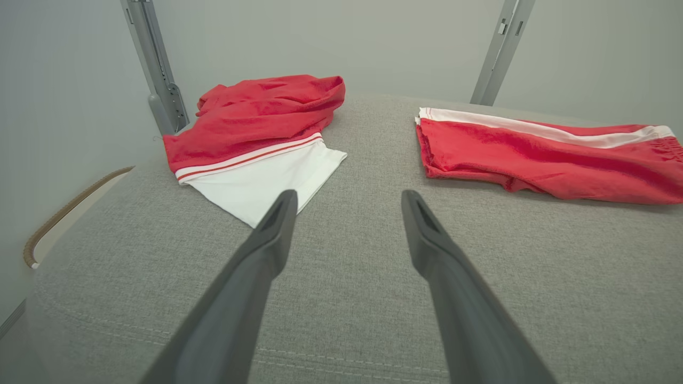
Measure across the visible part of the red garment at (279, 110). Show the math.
True size ~ 22.6 cm
Endpoints: (164, 144), (345, 91)
Size in pixels = sqrt((345 - 164)**2 + (144 - 91)**2) = 189 px
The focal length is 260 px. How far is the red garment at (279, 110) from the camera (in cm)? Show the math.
Depth = focal length * true size / size in pixels = 260 * 22.6 / 189 = 31.1 cm
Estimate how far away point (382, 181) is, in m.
0.283
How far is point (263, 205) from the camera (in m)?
0.245
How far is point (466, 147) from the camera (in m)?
0.325
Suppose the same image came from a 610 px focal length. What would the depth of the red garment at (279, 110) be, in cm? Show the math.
Depth = focal length * true size / size in pixels = 610 * 22.6 / 189 = 72.9 cm
